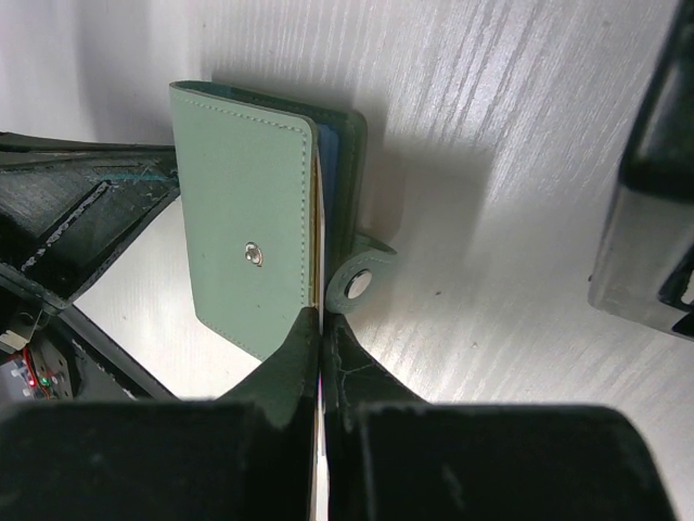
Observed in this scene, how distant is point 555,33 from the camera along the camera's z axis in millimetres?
113

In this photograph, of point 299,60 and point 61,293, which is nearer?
point 299,60

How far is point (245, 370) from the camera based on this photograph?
0.796ft

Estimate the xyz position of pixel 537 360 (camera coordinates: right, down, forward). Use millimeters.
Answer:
(58, 31, 146)

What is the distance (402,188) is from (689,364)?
0.295 ft

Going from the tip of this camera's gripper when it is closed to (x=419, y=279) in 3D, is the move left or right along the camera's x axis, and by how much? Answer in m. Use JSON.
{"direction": "right", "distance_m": 0.033}

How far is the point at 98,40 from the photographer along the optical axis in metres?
0.214

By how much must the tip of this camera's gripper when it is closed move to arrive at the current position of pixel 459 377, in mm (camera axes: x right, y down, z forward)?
(47, 23, 16)

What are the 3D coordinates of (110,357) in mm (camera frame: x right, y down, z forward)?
(-179, 73, 345)

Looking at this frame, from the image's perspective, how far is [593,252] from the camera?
0.126 m

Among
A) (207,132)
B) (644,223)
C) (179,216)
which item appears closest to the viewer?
(644,223)

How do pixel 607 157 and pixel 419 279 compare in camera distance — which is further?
pixel 419 279

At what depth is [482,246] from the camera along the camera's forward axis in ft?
0.470

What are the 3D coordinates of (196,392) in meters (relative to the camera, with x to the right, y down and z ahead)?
(-0.092, 0.081, 0.283)

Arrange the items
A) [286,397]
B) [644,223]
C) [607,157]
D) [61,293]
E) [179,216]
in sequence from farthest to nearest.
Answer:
[179,216] > [61,293] > [607,157] > [286,397] > [644,223]

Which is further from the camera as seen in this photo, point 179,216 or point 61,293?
point 179,216

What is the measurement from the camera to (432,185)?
0.145m

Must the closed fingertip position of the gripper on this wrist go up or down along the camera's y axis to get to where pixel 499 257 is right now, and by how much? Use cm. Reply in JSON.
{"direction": "up", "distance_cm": 1.8}

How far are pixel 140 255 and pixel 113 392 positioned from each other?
15.2cm

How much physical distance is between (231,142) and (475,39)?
3.04 inches

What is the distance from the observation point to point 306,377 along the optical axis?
8.8 centimetres

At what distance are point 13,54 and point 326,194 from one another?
242mm

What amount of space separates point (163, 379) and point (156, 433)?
300 mm

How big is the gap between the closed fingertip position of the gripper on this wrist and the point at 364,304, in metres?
0.031

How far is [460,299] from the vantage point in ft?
0.506

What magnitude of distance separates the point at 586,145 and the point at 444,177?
0.127 feet

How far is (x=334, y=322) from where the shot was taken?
12.4cm
